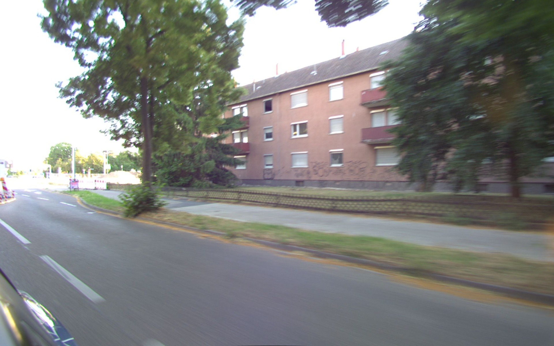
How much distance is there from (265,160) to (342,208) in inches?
774

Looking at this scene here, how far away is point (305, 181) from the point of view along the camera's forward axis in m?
26.3

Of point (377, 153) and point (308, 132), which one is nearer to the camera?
point (377, 153)

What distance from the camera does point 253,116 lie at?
30.6m

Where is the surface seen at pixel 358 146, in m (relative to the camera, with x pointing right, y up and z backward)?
(6.84, 1.96, -22.93)

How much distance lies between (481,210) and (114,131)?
13.6 m

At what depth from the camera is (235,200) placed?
13.6 meters

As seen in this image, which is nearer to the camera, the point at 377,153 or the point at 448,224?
the point at 448,224

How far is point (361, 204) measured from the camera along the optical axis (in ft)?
36.8

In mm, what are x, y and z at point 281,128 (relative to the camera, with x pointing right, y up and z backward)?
(878, 4107, -28129)

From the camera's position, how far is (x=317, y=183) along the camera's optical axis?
2547 cm

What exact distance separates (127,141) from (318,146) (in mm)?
16558

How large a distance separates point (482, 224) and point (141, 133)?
12.7 metres

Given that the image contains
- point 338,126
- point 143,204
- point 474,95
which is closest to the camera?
point 474,95

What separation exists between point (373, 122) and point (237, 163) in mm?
11603

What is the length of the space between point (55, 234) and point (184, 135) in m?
5.76

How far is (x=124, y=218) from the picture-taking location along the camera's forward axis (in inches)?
425

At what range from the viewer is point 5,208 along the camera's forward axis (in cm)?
1504

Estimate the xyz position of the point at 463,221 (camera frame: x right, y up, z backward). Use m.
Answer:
(4.93, -1.26, -7.45)

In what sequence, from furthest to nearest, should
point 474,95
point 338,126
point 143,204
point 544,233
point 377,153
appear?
1. point 338,126
2. point 377,153
3. point 143,204
4. point 474,95
5. point 544,233

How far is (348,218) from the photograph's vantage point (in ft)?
29.1

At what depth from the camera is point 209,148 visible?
84.1 ft

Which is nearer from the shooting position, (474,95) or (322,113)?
(474,95)
